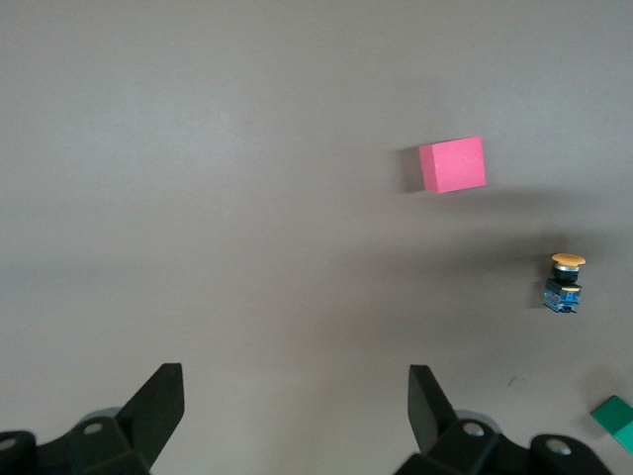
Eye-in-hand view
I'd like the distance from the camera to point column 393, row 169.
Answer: 0.517 m
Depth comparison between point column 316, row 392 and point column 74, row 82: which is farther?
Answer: point column 316, row 392
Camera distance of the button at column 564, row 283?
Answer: 0.524 m
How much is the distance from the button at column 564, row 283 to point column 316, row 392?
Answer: 0.390 m
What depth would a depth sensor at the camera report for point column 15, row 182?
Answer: 0.517 m
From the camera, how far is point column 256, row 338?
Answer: 0.569 m
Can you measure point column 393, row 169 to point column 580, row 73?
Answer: 0.268 m
